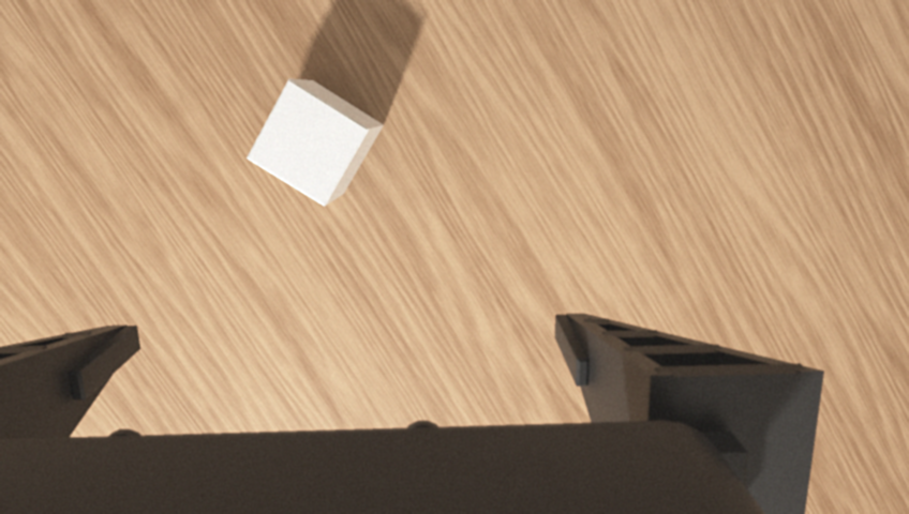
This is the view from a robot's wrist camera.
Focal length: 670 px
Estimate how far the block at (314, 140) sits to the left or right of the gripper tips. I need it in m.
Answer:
Left by 0.015 metres.
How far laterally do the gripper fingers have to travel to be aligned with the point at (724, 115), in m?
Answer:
Right by 0.103 metres.
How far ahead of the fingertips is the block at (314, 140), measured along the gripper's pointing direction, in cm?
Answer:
5.6 centimetres.
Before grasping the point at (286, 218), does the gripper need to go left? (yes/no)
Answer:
Yes.
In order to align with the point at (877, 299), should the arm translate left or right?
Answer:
Right.
